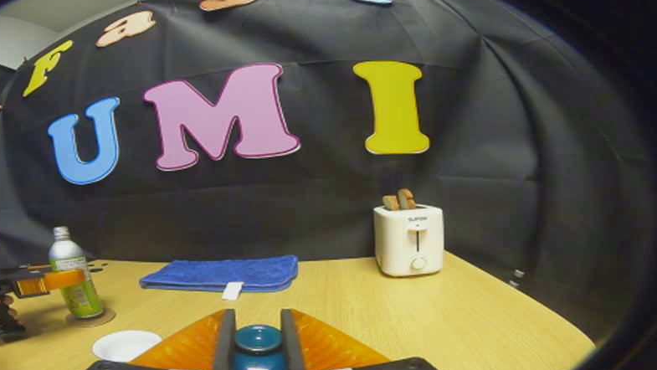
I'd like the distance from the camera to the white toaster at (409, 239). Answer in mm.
417 mm.
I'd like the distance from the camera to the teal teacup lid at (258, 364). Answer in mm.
83 mm.
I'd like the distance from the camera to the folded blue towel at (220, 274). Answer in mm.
452 mm.
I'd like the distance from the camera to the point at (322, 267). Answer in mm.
513 mm.
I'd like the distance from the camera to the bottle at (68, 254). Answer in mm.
191 mm.
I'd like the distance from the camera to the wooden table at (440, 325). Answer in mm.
248 mm.
